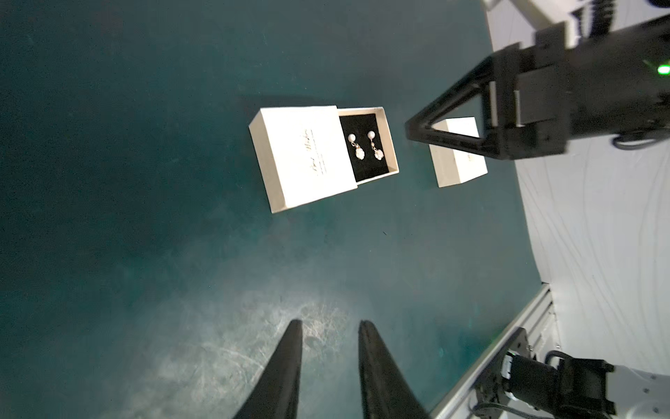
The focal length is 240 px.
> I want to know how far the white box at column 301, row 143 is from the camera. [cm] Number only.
20.0
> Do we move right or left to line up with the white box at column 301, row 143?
left
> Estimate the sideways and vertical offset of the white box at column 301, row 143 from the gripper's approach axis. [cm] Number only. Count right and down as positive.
-2.6, -4.0
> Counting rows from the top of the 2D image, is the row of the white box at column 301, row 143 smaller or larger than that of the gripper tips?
smaller
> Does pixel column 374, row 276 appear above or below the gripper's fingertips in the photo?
above
